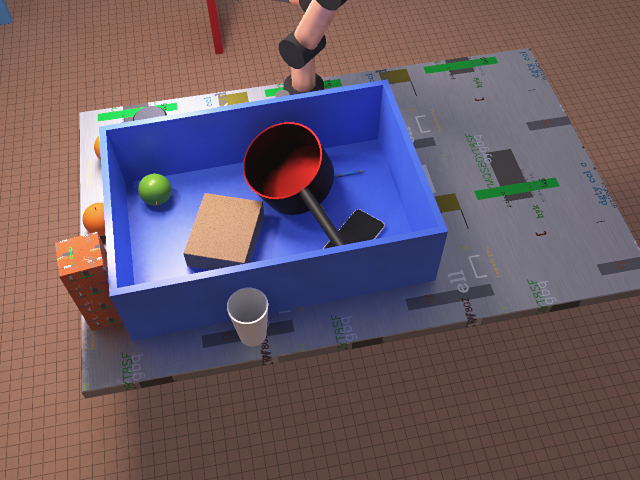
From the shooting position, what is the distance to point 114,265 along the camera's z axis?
1.220 m

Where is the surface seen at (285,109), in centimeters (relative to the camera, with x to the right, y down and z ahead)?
(-7.2, -27.2, 146.3)

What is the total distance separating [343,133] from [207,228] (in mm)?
385

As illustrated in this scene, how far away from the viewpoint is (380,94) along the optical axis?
148.9 centimetres

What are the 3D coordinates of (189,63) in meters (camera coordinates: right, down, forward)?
(-0.494, -0.668, 2.651)

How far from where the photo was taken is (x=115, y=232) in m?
1.286

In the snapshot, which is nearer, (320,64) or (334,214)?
(334,214)

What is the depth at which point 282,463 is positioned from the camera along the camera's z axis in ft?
5.921

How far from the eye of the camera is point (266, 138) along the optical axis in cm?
147.3

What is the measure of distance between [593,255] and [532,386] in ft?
2.015

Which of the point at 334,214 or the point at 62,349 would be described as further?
the point at 62,349

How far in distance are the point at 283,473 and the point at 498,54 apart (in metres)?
1.195

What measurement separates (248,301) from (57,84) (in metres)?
1.696

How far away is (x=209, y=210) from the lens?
4.701ft

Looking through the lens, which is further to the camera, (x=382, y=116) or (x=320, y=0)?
(x=382, y=116)

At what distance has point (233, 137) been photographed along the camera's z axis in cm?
149.7

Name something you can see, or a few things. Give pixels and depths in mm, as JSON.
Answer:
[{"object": "box", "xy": [224, 232], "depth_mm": 1402}]

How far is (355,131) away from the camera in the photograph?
5.143 ft
